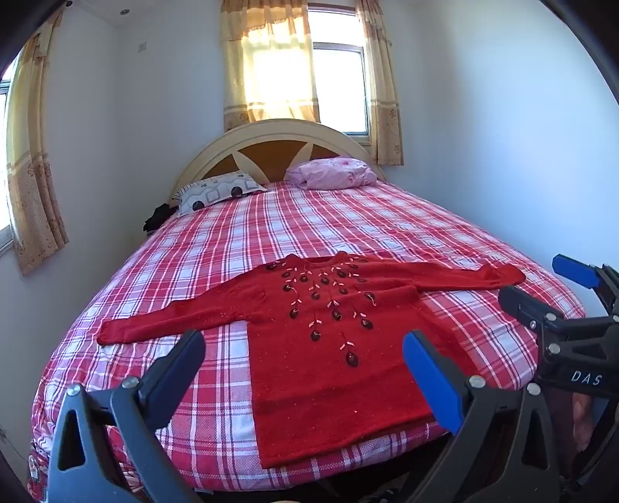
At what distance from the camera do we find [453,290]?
0.490 meters

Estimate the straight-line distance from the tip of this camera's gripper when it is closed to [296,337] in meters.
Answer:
0.313

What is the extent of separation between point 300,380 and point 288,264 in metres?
0.367

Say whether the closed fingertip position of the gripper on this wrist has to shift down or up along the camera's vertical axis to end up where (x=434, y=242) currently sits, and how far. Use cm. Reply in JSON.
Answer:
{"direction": "up", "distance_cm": 11.2}

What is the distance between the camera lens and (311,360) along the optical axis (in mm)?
374

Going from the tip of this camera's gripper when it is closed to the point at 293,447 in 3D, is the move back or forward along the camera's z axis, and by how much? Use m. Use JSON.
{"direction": "forward", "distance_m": 0.109}

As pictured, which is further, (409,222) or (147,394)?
(409,222)

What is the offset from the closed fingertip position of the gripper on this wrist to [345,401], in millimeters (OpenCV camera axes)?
(63, 166, 169)

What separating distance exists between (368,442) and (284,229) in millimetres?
801

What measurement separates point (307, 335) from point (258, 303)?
15.1cm

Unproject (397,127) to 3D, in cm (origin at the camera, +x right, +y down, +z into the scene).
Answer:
(85.8, -123.9, 176.2)

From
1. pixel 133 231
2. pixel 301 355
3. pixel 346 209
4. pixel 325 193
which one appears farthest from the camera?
pixel 133 231

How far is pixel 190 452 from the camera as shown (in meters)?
0.227

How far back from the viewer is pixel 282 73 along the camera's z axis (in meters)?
1.519

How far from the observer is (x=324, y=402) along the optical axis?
11.82 inches

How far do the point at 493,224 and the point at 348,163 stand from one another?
1.310 meters

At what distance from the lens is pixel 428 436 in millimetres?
238

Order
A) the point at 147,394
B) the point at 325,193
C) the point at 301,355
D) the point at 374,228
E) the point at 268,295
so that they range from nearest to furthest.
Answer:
the point at 147,394 → the point at 301,355 → the point at 268,295 → the point at 374,228 → the point at 325,193

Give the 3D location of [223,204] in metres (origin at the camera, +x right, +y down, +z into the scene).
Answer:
(-0.510, -0.389, 1.446)

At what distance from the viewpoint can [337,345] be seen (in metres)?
0.399

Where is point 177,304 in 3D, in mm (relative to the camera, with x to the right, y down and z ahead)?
(-316, 102, 534)

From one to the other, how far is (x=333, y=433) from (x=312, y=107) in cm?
211.8

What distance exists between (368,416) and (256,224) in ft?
2.895

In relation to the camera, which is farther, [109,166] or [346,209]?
[109,166]

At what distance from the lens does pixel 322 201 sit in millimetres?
1278

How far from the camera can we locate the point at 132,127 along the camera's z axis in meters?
1.476

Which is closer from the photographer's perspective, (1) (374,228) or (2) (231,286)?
(2) (231,286)
